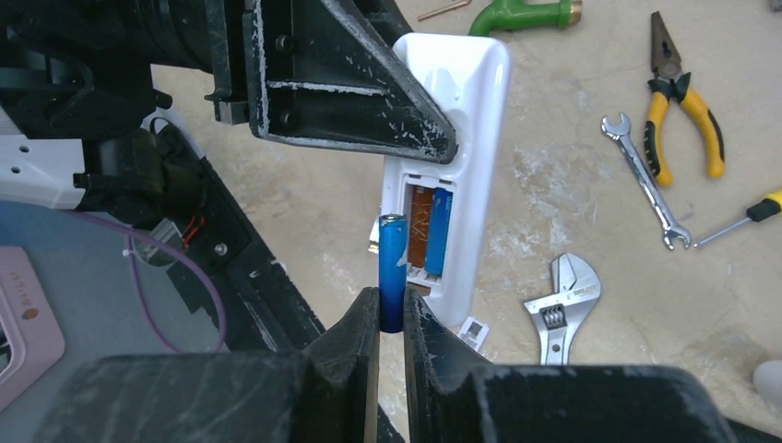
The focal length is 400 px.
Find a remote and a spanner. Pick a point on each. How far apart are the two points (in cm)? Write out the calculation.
Remote: at (475, 112), depth ≈ 15.2 cm
Spanner: at (645, 180), depth ≈ 35.6 cm
Gap across the image ≈ 19.3 cm
Depth gap = 35.6 - 15.2 = 20.4 cm
Straight-line distance = √(gap across the image² + depth gap²) = √(19.3² + 20.4²) = 28.1 cm
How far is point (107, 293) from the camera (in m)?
0.506
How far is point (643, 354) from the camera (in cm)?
34.4
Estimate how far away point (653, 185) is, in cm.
35.4
